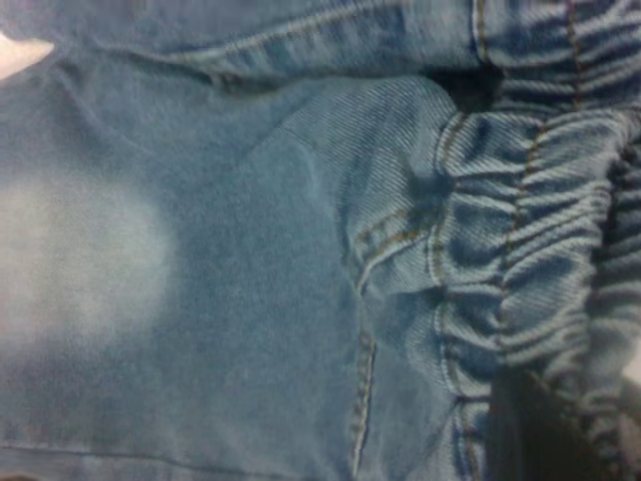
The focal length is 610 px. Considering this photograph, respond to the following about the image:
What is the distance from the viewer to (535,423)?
0.327 ft

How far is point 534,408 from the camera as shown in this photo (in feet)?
0.343

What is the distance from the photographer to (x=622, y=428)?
0.360 feet
